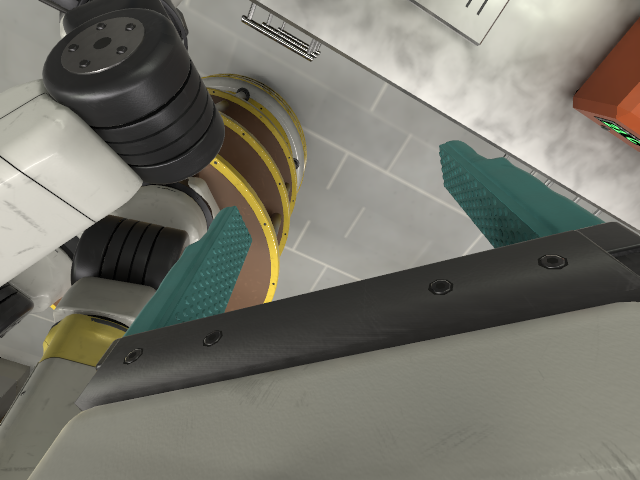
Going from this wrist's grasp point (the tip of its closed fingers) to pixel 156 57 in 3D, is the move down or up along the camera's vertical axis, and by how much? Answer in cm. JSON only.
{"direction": "up", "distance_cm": 6.4}

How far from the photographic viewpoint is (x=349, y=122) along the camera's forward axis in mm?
1423

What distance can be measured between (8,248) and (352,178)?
1433mm

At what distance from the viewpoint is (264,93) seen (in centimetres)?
120.4

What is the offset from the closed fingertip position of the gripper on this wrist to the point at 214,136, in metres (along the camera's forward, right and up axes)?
(0.030, -0.077, 0.042)

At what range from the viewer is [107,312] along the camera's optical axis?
0.365 m

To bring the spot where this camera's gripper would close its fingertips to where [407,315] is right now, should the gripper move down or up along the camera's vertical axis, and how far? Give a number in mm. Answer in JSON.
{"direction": "down", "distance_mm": 38}

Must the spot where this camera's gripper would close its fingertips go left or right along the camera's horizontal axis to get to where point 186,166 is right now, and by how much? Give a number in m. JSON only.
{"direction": "left", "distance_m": 0.092}

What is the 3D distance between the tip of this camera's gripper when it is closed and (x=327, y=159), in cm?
136.3

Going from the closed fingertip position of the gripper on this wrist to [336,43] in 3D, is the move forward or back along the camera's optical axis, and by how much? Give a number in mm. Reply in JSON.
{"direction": "forward", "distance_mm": 337}

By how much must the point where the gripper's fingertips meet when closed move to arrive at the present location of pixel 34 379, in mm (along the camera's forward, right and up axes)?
(109, -258, -145)

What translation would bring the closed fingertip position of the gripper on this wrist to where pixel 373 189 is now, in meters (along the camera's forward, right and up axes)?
(1.386, 0.239, 0.211)

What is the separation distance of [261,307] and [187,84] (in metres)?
0.156

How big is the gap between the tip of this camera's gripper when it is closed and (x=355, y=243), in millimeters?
1544

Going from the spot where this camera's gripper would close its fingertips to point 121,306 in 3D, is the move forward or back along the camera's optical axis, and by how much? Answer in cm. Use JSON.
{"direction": "forward", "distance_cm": 19.3}

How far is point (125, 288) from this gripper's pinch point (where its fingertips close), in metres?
0.338

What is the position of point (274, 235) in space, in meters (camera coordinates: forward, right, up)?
(0.684, -0.092, 0.009)

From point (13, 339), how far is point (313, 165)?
2.231 m

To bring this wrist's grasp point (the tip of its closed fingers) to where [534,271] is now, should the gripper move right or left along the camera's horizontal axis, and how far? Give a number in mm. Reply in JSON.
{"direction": "right", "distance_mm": 30}

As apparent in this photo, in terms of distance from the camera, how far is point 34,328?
6.838ft
